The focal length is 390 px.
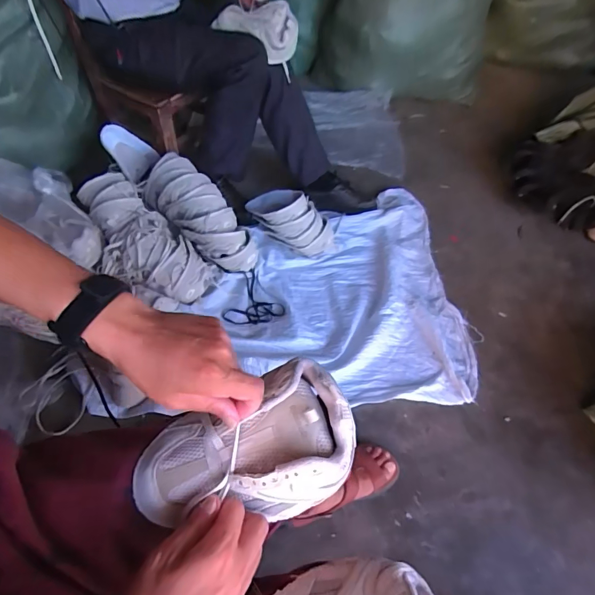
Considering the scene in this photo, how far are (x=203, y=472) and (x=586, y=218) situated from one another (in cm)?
156.6

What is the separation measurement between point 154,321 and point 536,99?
1764 millimetres

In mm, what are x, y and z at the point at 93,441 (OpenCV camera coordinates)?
(-210, 148, 406)

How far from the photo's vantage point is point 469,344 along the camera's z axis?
1058 millimetres

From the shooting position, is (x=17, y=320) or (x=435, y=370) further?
(x=435, y=370)

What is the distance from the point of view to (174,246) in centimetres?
97.3

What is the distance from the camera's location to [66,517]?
357 millimetres

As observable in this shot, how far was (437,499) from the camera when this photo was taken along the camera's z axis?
2.738 feet

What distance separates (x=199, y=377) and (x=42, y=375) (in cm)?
71.3

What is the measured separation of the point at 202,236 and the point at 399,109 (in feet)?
3.439

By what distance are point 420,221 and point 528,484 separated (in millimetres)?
782

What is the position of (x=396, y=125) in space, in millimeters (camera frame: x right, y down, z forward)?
(370, -639, 1468)

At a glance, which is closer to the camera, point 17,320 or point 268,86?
point 17,320

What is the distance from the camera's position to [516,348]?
1.070 metres

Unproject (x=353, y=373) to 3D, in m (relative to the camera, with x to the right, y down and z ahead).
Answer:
(0.137, 0.186, 0.969)

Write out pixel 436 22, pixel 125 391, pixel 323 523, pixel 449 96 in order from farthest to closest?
pixel 449 96 → pixel 436 22 → pixel 125 391 → pixel 323 523

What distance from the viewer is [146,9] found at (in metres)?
0.892

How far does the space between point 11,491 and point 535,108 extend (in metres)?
1.876

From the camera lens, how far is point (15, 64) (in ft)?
2.916

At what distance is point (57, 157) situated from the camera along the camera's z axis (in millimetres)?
1099

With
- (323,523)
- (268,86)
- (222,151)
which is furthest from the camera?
(222,151)

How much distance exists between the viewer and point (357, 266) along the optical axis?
1.168 meters

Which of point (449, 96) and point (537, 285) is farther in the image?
point (449, 96)
